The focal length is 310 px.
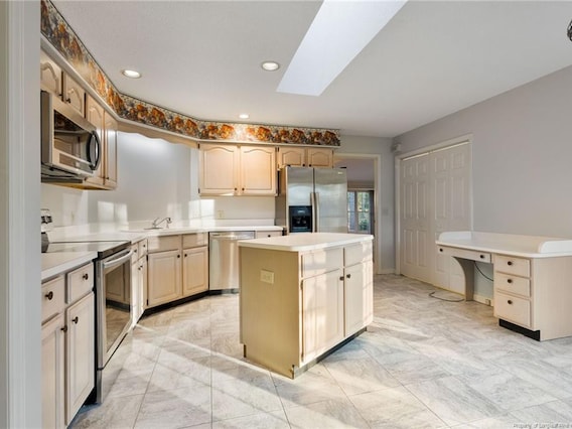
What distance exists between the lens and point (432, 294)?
4054 mm

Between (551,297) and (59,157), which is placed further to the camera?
(551,297)

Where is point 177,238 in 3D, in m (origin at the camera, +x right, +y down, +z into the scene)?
(-1.27, 0.28, 3.72)

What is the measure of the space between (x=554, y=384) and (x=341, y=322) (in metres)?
1.40

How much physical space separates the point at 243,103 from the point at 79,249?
251 cm

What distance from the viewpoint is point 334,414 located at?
172cm

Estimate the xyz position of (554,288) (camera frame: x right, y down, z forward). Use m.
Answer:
(2.34, 0.64, 2.61)

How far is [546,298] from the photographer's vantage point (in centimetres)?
258

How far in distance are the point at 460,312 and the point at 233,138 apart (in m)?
3.70

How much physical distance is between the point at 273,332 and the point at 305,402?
516mm

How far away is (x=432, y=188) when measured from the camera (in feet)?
14.9

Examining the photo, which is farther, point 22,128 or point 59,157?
point 59,157

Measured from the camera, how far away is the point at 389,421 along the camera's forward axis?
165cm

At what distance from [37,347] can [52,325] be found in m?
0.79

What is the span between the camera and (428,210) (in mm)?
4616

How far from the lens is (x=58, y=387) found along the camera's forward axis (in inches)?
56.6

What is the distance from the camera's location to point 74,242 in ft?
7.71

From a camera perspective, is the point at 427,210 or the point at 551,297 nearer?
the point at 551,297

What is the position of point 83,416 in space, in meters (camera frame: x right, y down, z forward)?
(-1.14, 1.13, 1.79)

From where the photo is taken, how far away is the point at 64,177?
2262 mm

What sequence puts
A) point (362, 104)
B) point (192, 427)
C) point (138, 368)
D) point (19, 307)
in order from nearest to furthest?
point (19, 307) → point (192, 427) → point (138, 368) → point (362, 104)

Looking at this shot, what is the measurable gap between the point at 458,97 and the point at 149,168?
3898 mm

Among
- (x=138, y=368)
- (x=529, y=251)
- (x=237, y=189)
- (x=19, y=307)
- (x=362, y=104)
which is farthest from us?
(x=237, y=189)
